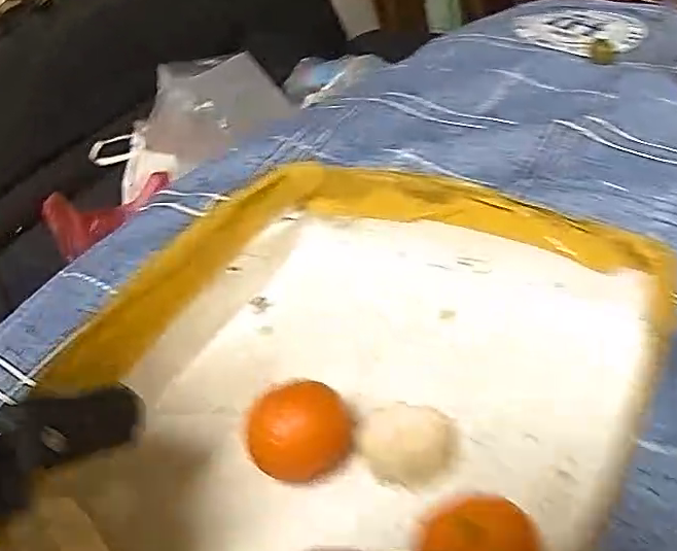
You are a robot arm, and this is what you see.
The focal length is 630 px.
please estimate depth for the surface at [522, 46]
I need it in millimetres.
The camera is 502 mm from the surface at [522, 46].

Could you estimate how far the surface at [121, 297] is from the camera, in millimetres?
The surface at [121, 297] sits about 242 mm away.

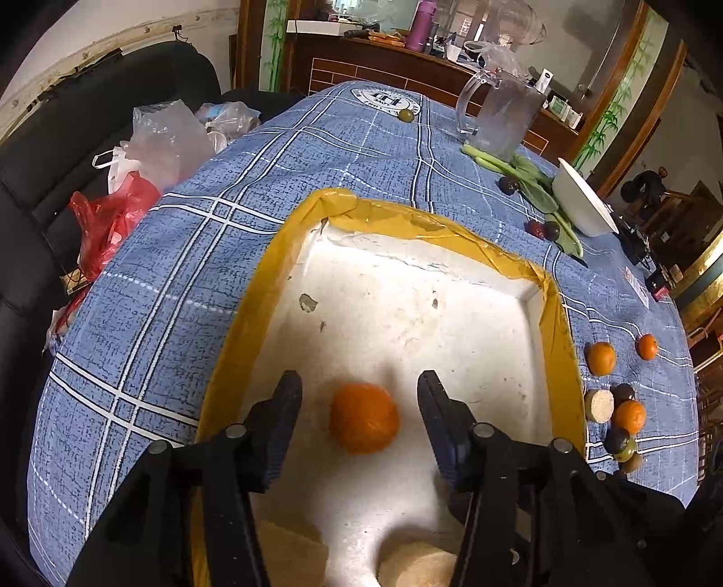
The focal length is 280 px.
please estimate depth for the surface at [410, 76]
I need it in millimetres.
The camera is 725 mm from the surface at [410, 76].

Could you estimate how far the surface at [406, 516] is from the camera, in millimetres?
The surface at [406, 516] sits about 112 mm away.

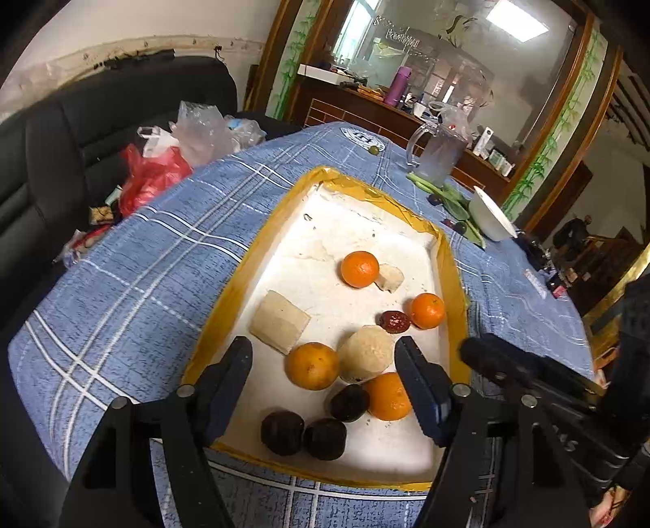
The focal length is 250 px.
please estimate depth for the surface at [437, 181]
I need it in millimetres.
The camera is 495 mm from the surface at [437, 181].

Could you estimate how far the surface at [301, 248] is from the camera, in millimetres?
The surface at [301, 248] sits about 242 mm away.

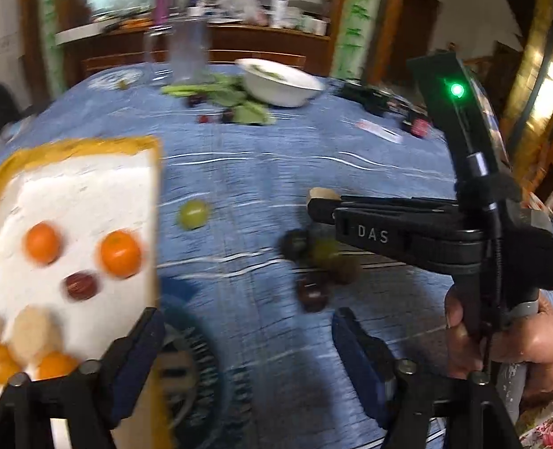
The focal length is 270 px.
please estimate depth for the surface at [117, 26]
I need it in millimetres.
The camera is 772 mm from the surface at [117, 26].

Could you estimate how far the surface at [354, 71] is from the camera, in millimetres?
The surface at [354, 71] sits about 1217 mm away.

